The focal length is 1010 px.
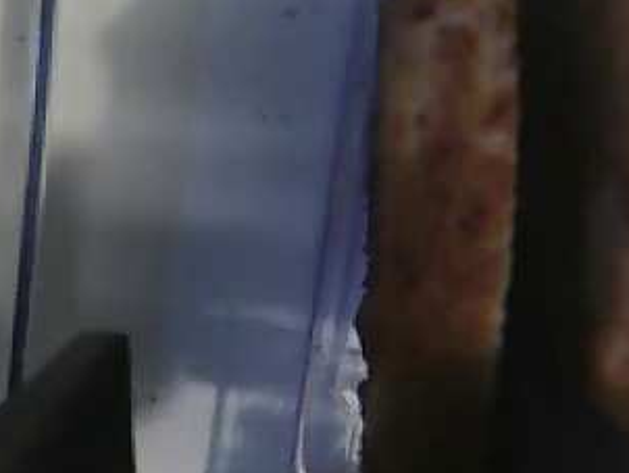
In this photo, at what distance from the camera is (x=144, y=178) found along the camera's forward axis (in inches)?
7.90

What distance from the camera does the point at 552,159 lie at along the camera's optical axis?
0.378ft

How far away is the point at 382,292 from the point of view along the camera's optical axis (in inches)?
4.32

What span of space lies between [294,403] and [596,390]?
0.394 ft

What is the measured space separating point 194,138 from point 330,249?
0.04 m

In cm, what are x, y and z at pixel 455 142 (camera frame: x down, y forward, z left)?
(-1.0, 10.4, -1.4)

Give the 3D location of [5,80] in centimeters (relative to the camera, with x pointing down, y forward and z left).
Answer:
(-3.0, 19.4, 5.9)

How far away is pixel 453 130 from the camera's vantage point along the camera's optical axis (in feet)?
0.34

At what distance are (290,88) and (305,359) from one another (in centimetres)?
5.7

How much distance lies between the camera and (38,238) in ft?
0.67

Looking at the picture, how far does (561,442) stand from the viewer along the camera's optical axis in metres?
0.10

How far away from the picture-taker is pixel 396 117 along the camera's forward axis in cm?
10.8

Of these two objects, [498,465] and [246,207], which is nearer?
[498,465]

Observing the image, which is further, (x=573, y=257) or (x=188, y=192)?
(x=188, y=192)

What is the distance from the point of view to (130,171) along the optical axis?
0.20 meters

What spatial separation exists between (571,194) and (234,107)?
0.10 metres

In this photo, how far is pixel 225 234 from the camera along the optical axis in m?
0.20

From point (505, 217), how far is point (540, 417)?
2.0 centimetres

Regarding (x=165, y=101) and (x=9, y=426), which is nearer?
(x=9, y=426)

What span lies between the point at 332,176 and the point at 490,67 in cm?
9.6

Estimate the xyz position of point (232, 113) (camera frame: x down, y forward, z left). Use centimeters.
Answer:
(-2.4, 19.6, 1.6)
